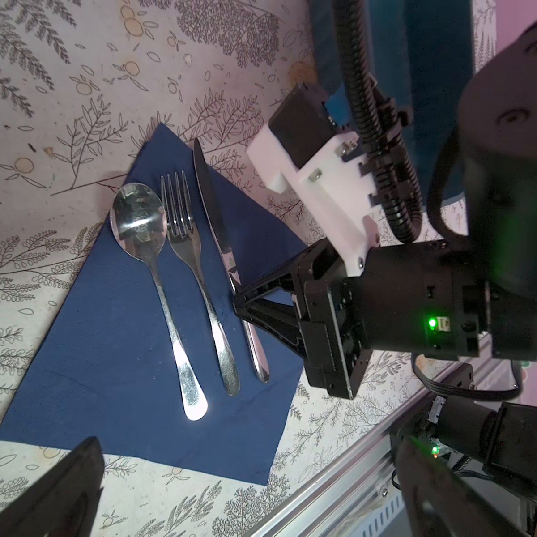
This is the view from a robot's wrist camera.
> Where does the silver spoon sit laterally compared with the fingertips? Use mm. Tell me briefly.
Around 70 millimeters left.
> Is the gripper lined up with the knife to within 30 millimeters? Yes or no?
No
> How far away along the pointing direction is the dark blue paper napkin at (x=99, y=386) from the gripper fingertips? Use mm. Tell me briefly.
Still 86 millimeters.
> The fork: nearer than 77 millimeters to the end effector's fingertips? Yes or no?
No
> Advance the TCP 90 millimeters along its approach direction: would it remain short of the knife? Yes or no?
Yes
> Tell me how much farther the gripper must advance to line up with the silver spoon. Use mm. Tell me briefly.
Estimated 127 millimeters.
> how much left or right till im lined up with the dark blue paper napkin
Use mm. Tell me briefly.
For the dark blue paper napkin: 97 millimeters left.
